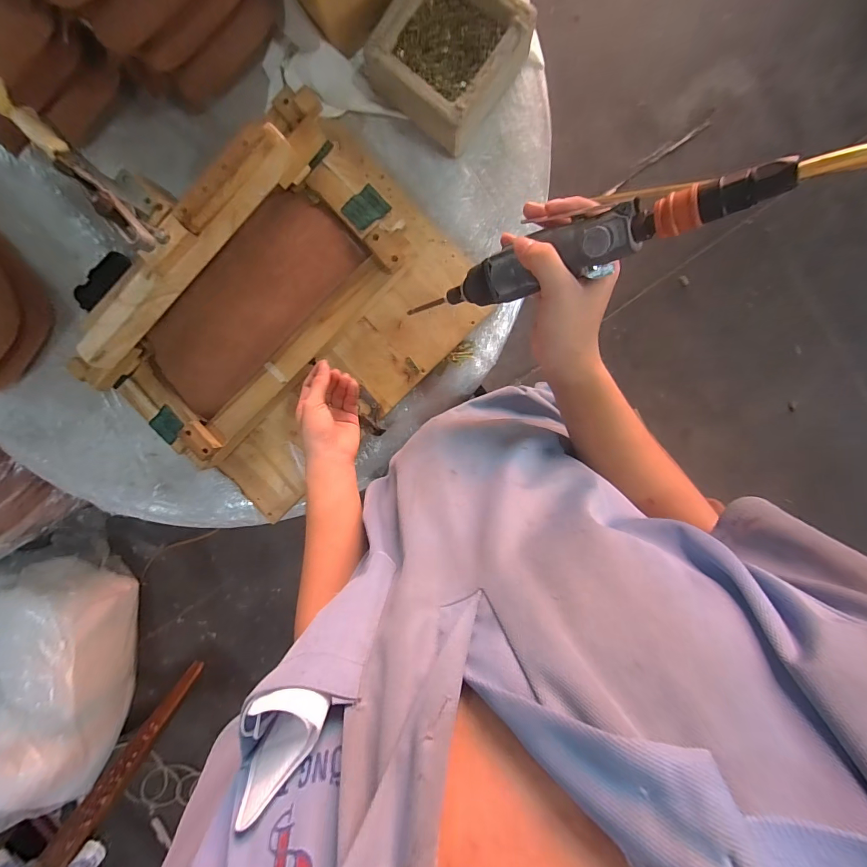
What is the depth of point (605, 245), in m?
0.33
